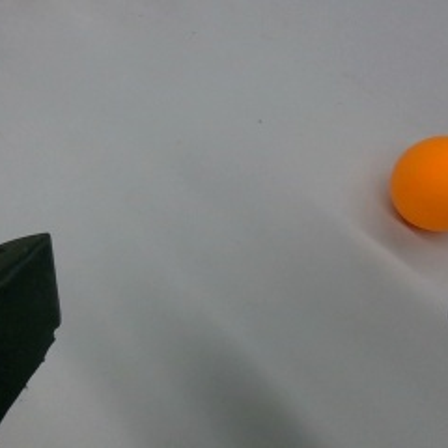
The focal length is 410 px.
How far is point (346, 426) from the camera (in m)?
0.145
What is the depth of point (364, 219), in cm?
18.6
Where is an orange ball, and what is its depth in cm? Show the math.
Position in the image: (445, 183)
Edges: (442, 137), (442, 232)
Span in pixels = 232 − 137 = 95 px
Physical span ≈ 3.9 cm
Distance from the camera = focal length × physical span / span in pixels = 410 × 3.9 / 95 = 16.8 cm
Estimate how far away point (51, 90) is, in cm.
21.9
